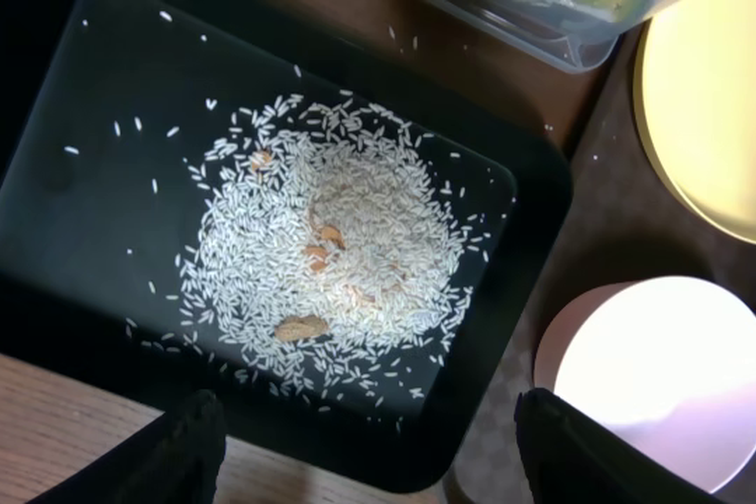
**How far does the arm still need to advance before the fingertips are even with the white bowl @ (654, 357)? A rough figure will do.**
About 0.15 m

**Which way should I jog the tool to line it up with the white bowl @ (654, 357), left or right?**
Right

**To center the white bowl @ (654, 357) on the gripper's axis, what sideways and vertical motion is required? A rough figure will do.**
Right by 0.17 m / down by 0.10 m

